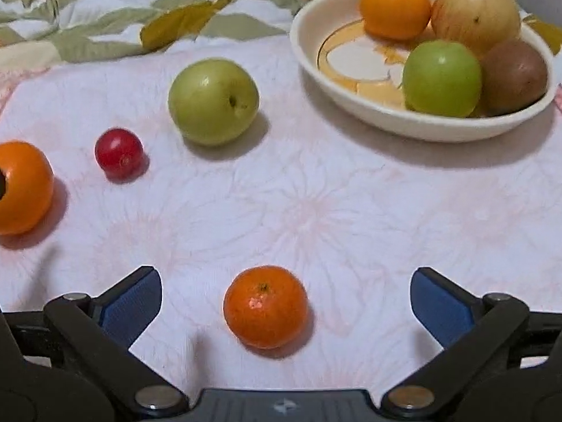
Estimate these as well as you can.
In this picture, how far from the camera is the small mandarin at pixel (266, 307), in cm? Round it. 17 cm.
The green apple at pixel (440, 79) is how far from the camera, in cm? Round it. Maybe 24 cm.
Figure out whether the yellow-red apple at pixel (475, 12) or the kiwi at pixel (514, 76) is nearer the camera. The kiwi, I think.
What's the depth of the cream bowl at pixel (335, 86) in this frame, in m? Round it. About 0.25 m.
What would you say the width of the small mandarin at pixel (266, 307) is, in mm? That'd be about 36 mm.
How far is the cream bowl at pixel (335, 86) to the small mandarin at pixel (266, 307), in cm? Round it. About 14 cm, straight-line.
